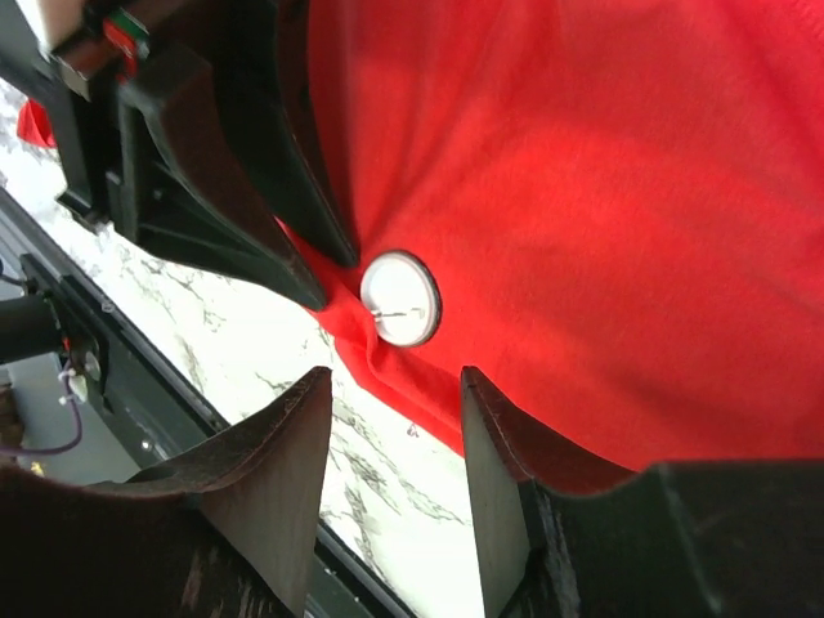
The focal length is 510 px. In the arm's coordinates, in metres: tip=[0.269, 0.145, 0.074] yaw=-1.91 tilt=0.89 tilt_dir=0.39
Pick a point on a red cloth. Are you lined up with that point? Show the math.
Red cloth: at (32, 121)
Going straight down, the gripper lands at: (500, 330)
Gap right in the image ≈ -0.399 m
Gap up in the image ≈ 0.104 m
Image right, in the arm's axes = (cos(yaw), sin(yaw)) = (cos(-1.91), sin(-1.91)) = (-0.333, -0.943)
Image up, in the arm's axes = (-sin(yaw), cos(yaw)) = (0.943, -0.333)
Move = gap right × image right + gap up × image up = -0.399 × (-0.333, -0.943) + 0.104 × (0.943, -0.333) = (0.231, 0.342) m
Target = tip + move = (0.269, 0.145) + (0.231, 0.342) = (0.500, 0.487) m
Length of the move = √(0.231² + 0.342²) = 0.413 m
Lined up (within 0.02 m)? 0.413 ≥ 0.02, so no
